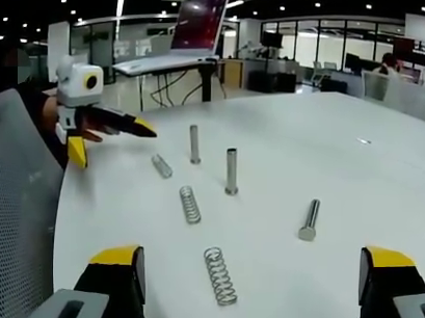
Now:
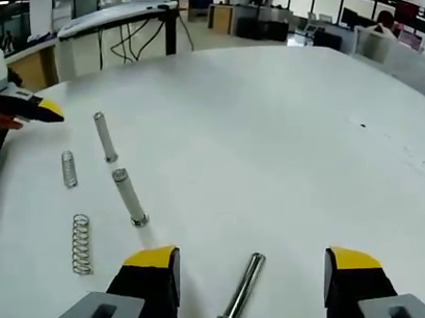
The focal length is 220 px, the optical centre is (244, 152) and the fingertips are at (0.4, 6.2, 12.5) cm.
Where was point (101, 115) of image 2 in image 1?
[195, 127]
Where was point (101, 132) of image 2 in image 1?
[192, 140]
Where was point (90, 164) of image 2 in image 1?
[177, 165]
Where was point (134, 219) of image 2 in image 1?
[228, 189]
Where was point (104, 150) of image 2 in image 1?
[191, 153]
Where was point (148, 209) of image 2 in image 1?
[234, 186]
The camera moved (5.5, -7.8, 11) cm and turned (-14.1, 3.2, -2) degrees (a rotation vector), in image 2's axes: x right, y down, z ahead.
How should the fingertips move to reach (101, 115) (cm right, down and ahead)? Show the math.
In image 1: (195, 127)
Lens distortion: too large to triangulate
Estimated depth ≈ 18.2 cm
Right of the camera ≈ -14.2 cm
Down from the camera ≈ -3.7 cm
Offset = (right, down, depth) - fingertips = (-14.2, -3.7, 18.2) - (0.4, 6.2, 12.5) = (-14.6, -9.9, 5.7) cm
Would closing now pinch that exact spot? no
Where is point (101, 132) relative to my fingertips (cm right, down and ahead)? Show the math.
In image 1: (192, 140)
Lens distortion: too large to triangulate
Estimated depth ≈ 19.0 cm
Right of the camera ≈ -14.7 cm
Down from the camera ≈ -2.1 cm
Offset = (right, down, depth) - fingertips = (-14.7, -2.1, 19.0) - (0.4, 6.2, 12.5) = (-15.1, -8.3, 6.5) cm
Would closing now pinch that exact spot? no
